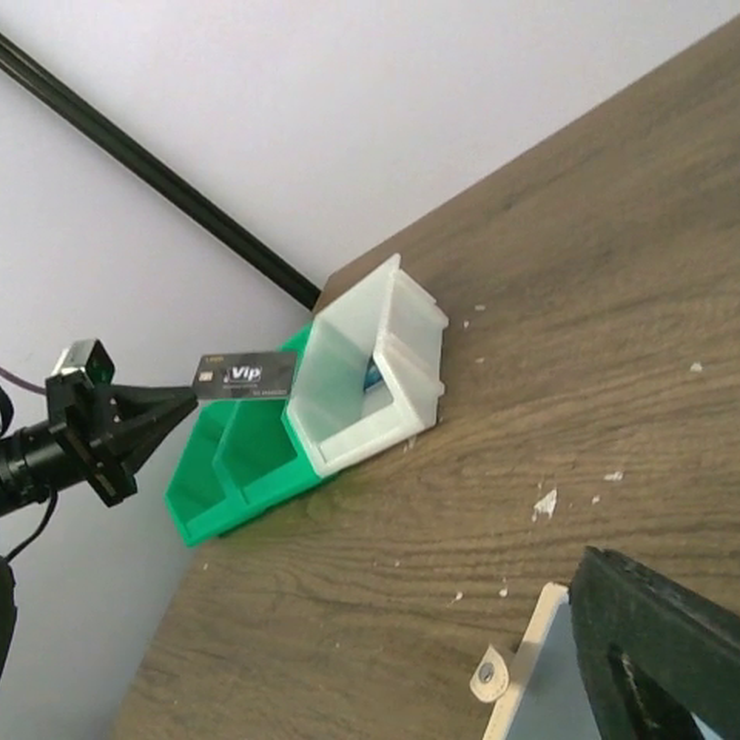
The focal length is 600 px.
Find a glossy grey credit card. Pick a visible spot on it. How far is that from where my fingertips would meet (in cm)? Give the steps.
Where the fingertips would meet: pixel (292, 587), depth ~ 9.5 cm
Glossy grey credit card: pixel (242, 376), depth ~ 48.6 cm
Forward = object depth - fingertip depth = 48.6 - 9.5 = 39.1 cm
Right of the fingertips ~ -3.3 cm
Down from the fingertips ~ -2.9 cm
Straight-line distance = sqrt(forward**2 + right**2 + down**2) = sqrt(39.1**2 + (-3.3)**2 + (-2.9)**2) = 39.3 cm
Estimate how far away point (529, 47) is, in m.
0.578
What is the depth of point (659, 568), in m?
0.282
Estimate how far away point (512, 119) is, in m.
0.646
